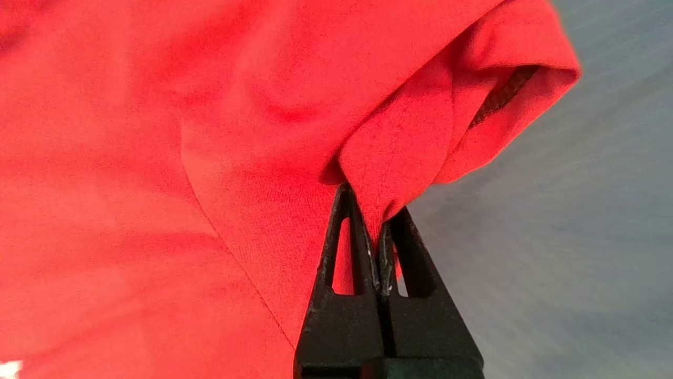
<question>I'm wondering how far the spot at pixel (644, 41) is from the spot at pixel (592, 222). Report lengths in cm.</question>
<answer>8.3 cm</answer>
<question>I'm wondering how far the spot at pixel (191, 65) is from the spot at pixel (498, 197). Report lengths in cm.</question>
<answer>15.2 cm</answer>
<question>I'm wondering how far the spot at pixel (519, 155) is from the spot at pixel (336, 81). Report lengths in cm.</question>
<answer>9.8 cm</answer>
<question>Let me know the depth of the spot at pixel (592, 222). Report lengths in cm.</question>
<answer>16.3 cm</answer>
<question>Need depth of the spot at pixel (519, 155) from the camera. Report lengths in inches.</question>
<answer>6.3 in</answer>
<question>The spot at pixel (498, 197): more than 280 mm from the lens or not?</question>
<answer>nope</answer>
